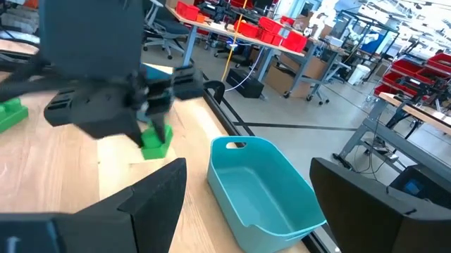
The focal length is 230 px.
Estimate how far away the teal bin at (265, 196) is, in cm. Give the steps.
True size ≈ 14.9 cm
Edges: (221, 208), (297, 171)
Apparent size = √((297 − 221)² + (208 − 171)²) = 85 px
Distance from the camera = focal length × true size ÷ apparent size = 230 × 14.9 ÷ 85 = 40.3 cm
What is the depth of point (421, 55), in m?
4.33
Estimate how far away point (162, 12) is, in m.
3.26
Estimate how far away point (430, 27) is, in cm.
424.9
